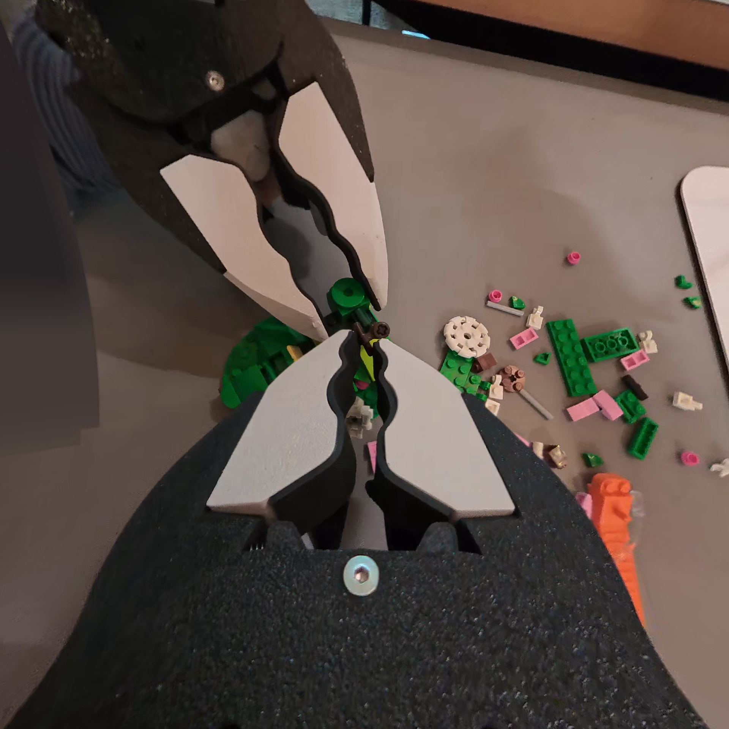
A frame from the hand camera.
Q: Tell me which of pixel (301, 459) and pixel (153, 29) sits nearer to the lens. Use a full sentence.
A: Depth-wise, of pixel (301, 459) and pixel (153, 29), the nearer is pixel (301, 459).
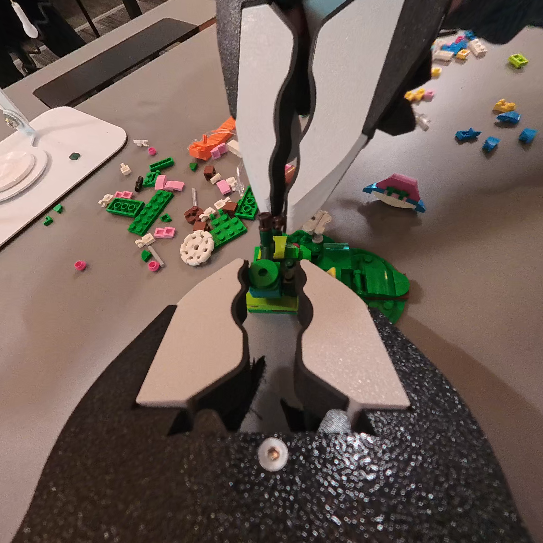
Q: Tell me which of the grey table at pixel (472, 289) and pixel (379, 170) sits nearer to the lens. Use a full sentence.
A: Depth-wise, of the grey table at pixel (472, 289) and pixel (379, 170), the nearer is the grey table at pixel (472, 289).
